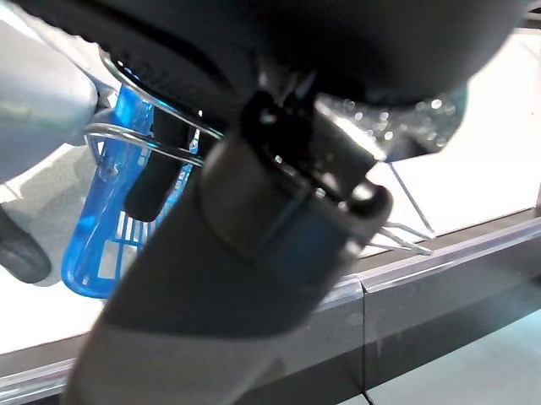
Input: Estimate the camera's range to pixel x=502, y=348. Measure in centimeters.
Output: approx. 70.9 cm
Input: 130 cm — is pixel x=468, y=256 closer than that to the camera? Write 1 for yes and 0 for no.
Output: 1
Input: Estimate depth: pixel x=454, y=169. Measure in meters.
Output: approx. 0.735 m
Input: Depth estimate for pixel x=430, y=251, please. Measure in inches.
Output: approx. 26.3 in
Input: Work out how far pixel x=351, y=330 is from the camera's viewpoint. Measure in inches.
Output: approx. 22.7 in
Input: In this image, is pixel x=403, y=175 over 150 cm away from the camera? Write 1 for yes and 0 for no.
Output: 0
